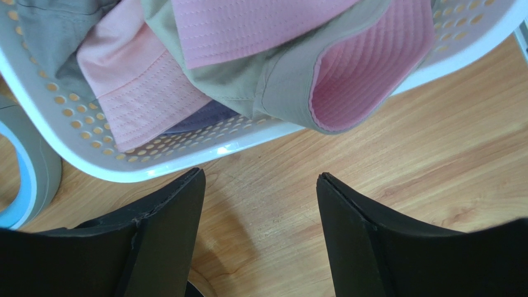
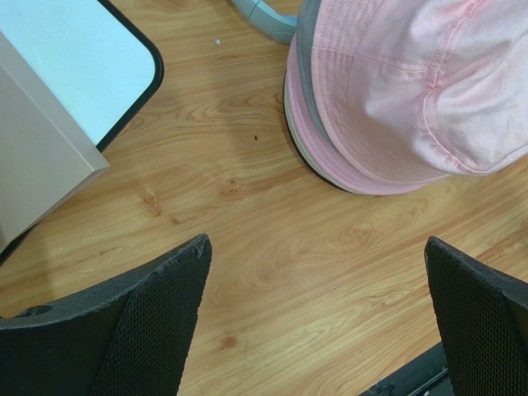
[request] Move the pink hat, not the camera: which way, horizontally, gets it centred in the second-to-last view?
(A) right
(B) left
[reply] A
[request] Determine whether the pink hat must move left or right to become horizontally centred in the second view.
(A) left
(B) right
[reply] A
